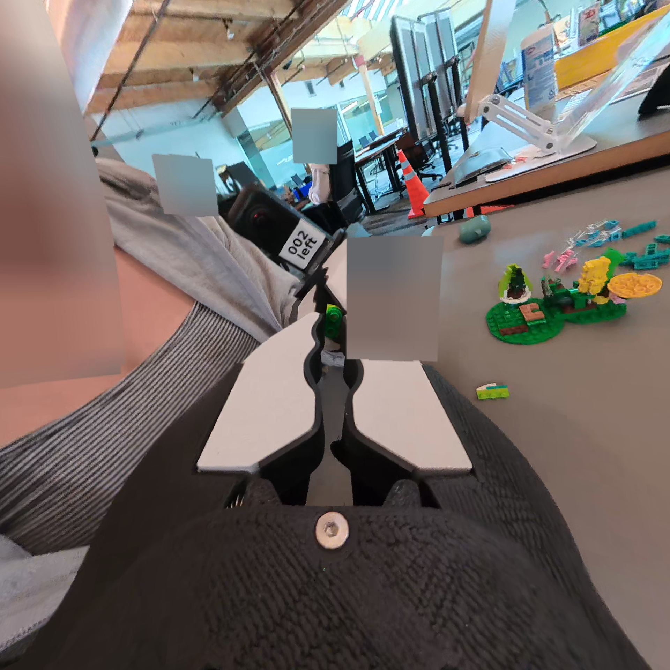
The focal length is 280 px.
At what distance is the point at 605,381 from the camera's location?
21.6cm

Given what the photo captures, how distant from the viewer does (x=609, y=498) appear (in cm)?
16.4

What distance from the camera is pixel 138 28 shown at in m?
3.49

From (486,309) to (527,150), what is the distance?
0.47 meters

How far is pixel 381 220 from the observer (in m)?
3.78

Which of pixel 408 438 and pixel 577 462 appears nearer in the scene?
pixel 408 438

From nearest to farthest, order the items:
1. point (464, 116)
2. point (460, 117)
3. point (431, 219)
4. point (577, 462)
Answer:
1. point (577, 462)
2. point (464, 116)
3. point (460, 117)
4. point (431, 219)

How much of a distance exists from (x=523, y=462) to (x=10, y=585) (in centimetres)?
26.4

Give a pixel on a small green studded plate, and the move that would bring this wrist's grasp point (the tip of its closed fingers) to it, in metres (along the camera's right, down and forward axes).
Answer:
(333,321), offset (-0.001, 0.001, -0.002)

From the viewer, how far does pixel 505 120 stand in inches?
20.46

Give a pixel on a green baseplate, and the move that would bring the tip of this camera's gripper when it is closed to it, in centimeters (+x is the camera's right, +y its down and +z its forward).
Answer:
(543, 308), offset (21.7, -2.0, 14.7)

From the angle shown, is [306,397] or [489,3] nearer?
[306,397]

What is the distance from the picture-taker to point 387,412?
0.08 metres

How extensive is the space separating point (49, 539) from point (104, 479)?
1.74 inches

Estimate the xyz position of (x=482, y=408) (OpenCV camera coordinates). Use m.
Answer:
(0.127, 0.063, 0.242)

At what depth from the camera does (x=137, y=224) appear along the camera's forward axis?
0.28 metres

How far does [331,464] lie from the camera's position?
26.0 centimetres

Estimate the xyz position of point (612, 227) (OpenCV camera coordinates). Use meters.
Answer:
(0.353, -0.137, 0.358)

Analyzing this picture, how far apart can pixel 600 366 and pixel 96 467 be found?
15.61 inches
